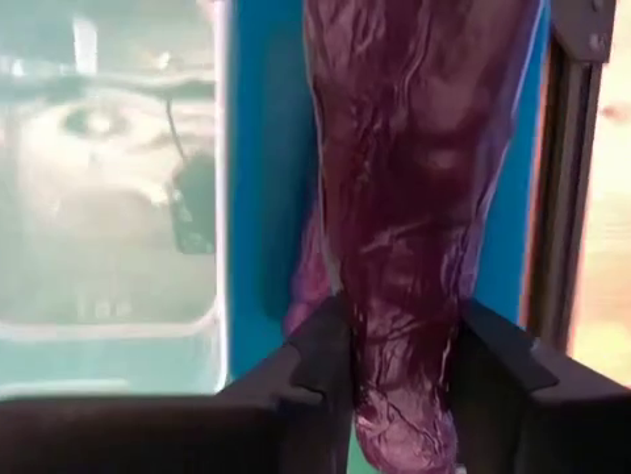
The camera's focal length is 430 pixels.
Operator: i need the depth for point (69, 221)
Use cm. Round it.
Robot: 23
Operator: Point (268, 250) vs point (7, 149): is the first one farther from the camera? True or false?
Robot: false
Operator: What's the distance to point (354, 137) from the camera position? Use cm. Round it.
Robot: 7
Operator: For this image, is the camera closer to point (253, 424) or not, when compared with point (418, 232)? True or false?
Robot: true
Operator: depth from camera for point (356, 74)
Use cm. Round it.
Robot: 7
